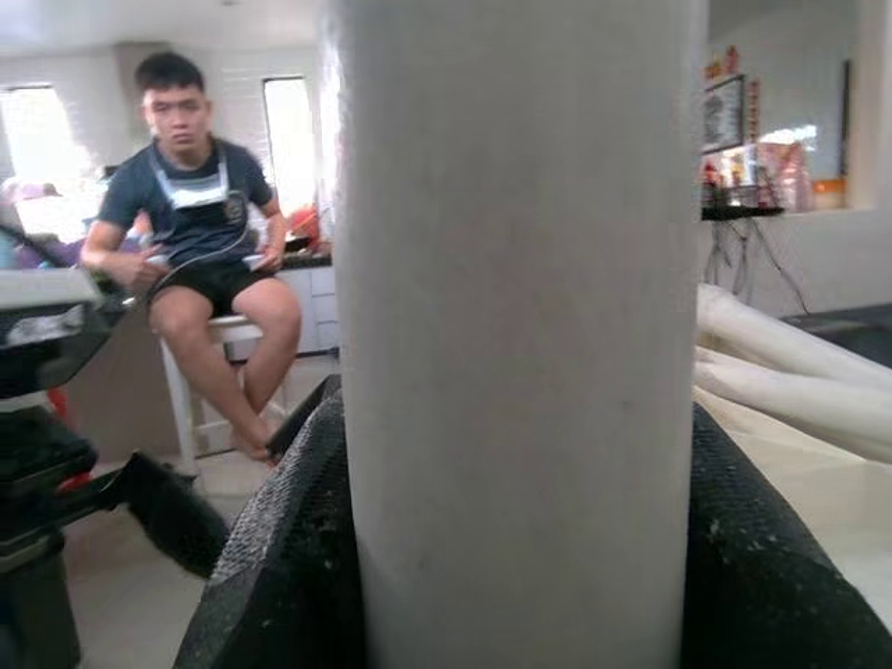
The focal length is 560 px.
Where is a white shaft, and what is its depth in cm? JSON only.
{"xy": [516, 138], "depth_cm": 5.2}
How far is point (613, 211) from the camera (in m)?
0.053
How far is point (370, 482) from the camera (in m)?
0.058
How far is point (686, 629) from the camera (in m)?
0.061
